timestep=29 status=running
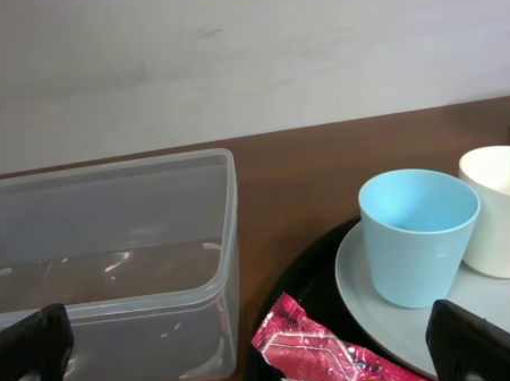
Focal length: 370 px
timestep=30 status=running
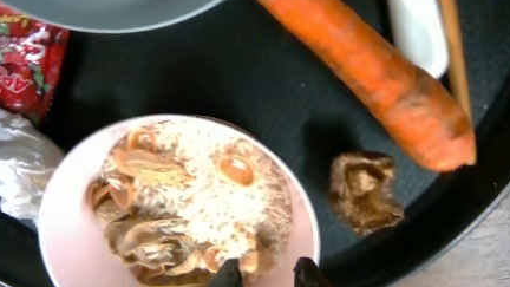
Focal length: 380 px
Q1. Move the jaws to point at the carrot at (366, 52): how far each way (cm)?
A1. Go 3.9 cm right and 3.7 cm up.

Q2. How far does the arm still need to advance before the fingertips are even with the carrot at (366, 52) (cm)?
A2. Roughly 8.5 cm.

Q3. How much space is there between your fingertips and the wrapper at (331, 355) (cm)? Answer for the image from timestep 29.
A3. Around 17.0 cm, I'd say.

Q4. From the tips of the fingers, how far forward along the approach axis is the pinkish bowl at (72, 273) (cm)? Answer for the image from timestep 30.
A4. About 6.1 cm along the axis.

